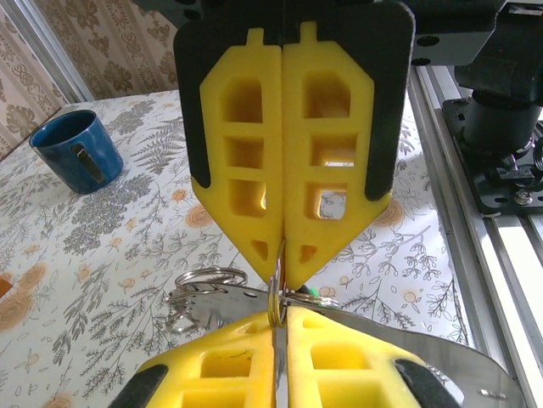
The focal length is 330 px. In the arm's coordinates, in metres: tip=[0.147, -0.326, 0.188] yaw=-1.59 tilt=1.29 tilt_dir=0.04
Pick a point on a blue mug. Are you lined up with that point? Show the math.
Blue mug: at (74, 144)
Spot straight below the gripper: below the picture
Gap right in the picture: about -0.274 m
Gap up in the picture: about 0.306 m
Picture right, in the arm's axes = (cos(yaw), sin(yaw)) = (cos(-1.59), sin(-1.59)) = (-0.019, -1.000)
Picture up, in the arm's axes = (-sin(yaw), cos(yaw)) = (1.000, -0.019)
Move = gap right * picture right + gap up * picture up = -0.274 * (-0.019, -1.000) + 0.306 * (1.000, -0.019) = (0.311, 0.268) m
Target = tip + move = (0.147, -0.326) + (0.311, 0.268) = (0.458, -0.058) m
Distance to move = sqrt(0.311^2 + 0.268^2) = 0.411 m
Lined up (within 0.02 m)? 0.411 >= 0.02, so no
